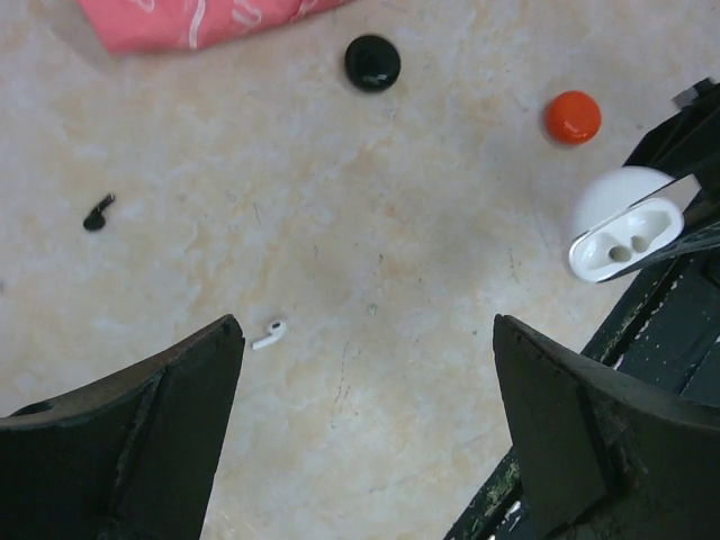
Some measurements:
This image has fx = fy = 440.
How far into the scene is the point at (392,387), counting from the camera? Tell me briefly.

35.5 centimetres.

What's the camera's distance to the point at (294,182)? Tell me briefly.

36.2 centimetres from the camera.

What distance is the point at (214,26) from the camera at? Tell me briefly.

Depth: 33.7 centimetres.

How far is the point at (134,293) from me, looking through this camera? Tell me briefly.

The depth is 33.3 centimetres.

